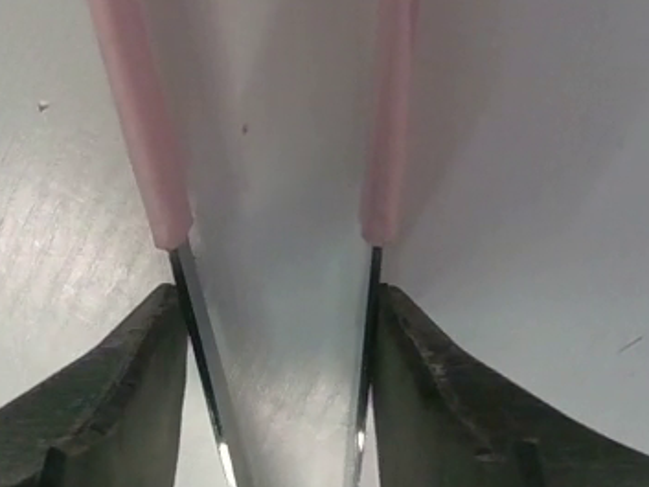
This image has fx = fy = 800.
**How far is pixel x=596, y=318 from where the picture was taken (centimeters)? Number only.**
15.3

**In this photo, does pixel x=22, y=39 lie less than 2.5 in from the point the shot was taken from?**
No.

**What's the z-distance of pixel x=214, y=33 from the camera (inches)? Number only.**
5.4

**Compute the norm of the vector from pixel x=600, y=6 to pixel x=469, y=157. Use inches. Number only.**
1.3

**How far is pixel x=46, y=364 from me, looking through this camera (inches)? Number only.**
6.2

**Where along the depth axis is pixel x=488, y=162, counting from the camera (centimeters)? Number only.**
14.4

